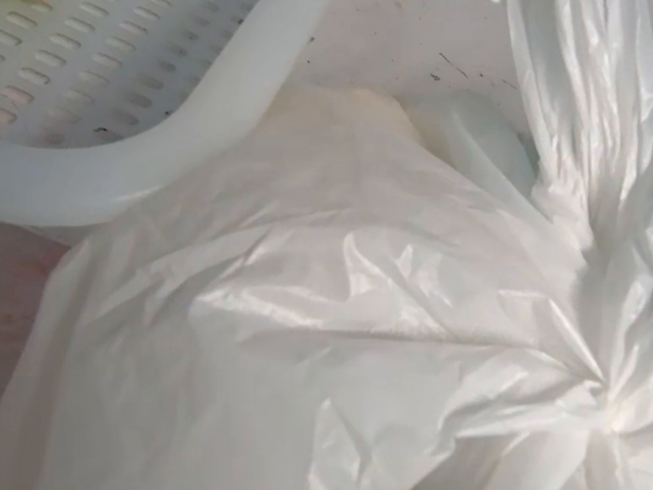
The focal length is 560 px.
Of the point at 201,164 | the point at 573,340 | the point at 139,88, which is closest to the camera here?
the point at 573,340

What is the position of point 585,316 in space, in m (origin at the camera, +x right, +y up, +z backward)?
(0.055, -0.015, -0.111)

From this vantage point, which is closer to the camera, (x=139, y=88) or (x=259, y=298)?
(x=259, y=298)

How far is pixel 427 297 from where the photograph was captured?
0.116m

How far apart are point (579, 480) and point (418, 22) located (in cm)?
24.6

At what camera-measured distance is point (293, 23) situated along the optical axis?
0.148 meters

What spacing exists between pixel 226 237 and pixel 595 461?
0.278ft

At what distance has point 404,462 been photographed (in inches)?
4.11

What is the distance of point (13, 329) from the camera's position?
20.8 cm

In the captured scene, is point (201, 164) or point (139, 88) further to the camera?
point (139, 88)

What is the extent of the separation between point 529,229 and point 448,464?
5.0 centimetres

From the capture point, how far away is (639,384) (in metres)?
0.103

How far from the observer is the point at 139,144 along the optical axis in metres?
0.126

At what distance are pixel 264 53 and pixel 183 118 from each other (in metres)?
0.025

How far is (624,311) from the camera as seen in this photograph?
10.7 centimetres

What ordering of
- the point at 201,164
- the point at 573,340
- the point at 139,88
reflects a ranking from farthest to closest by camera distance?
the point at 139,88
the point at 201,164
the point at 573,340

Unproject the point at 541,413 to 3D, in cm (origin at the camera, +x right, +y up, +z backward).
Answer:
(4.1, -3.1, -10.2)

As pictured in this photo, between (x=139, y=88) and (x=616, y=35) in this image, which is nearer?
(x=616, y=35)

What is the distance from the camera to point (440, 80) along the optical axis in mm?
282

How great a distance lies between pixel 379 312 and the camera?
0.116 m

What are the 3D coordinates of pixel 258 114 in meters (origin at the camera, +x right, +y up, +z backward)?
(-0.014, 0.027, -0.140)

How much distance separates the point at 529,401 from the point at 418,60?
0.701ft

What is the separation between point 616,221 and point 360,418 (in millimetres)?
68
